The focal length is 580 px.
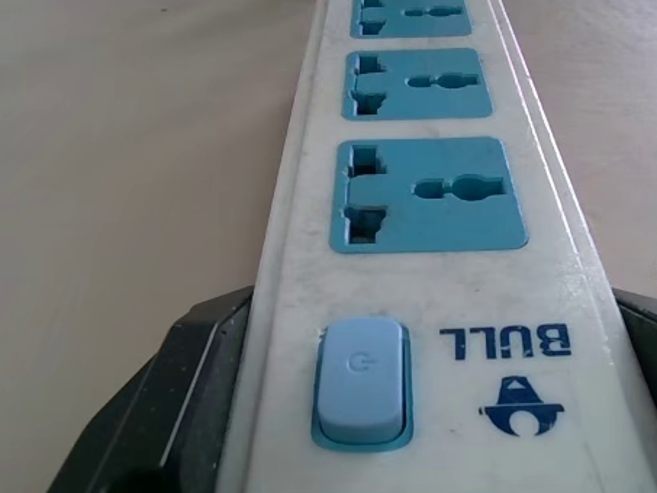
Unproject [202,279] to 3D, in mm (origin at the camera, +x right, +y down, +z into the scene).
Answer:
(-30, 8, 140)

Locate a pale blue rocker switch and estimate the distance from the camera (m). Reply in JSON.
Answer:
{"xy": [361, 382], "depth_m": 0.072}

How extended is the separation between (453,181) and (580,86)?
0.114 m

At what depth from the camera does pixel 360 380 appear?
7.2 cm

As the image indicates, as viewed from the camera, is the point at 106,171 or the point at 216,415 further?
the point at 106,171

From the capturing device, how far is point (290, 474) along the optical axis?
0.067 m

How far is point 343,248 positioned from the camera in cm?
9.4

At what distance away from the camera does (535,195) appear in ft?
0.329

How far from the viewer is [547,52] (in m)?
0.207

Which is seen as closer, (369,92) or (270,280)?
(270,280)

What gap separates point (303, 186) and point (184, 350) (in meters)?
0.044

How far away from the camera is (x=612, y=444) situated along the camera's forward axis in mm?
65

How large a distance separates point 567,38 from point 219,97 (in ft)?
0.434

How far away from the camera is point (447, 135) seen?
11.5 centimetres

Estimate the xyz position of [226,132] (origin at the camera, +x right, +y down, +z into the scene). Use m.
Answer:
(-0.032, -0.036, 0.185)

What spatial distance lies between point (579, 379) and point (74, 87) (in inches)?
7.98

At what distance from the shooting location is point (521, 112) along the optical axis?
121 mm

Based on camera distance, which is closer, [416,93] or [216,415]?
[216,415]
